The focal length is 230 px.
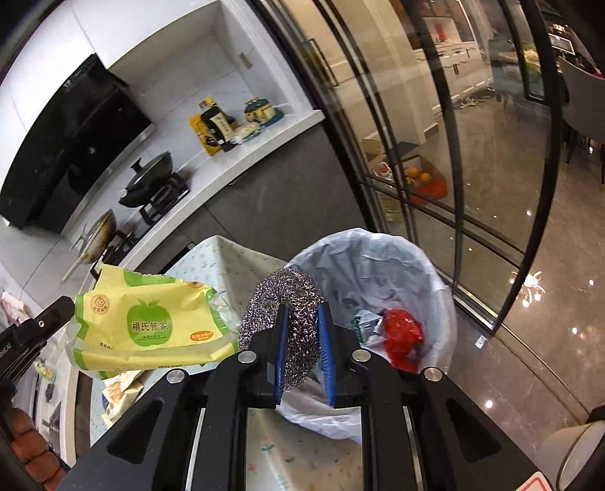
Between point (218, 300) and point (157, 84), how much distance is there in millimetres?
1302

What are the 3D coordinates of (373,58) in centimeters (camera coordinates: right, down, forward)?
(17.0, -48.4, 41.0)

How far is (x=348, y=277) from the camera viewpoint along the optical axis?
1.249 ft

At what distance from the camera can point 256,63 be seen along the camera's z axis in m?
0.751

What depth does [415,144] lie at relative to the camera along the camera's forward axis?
544 mm

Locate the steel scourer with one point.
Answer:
(284, 298)

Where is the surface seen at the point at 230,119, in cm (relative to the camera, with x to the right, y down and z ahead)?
(-34.7, -63.1, 93.5)

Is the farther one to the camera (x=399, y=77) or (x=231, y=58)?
(x=231, y=58)

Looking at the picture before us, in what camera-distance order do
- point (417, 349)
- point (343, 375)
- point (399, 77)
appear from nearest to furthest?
point (343, 375), point (417, 349), point (399, 77)

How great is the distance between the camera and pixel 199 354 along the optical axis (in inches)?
6.54

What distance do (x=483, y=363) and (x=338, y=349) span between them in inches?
37.74

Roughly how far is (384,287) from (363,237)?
0.124 metres

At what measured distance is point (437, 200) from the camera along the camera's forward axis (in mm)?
625

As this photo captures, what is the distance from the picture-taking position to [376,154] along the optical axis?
752mm

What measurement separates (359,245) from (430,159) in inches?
16.45

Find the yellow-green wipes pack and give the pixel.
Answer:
(151, 325)

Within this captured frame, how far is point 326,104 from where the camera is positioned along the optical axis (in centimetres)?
72.7

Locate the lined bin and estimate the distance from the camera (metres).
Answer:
(412, 264), 0.267 metres

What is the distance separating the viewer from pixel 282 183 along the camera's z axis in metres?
0.828

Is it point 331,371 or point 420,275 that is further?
point 420,275
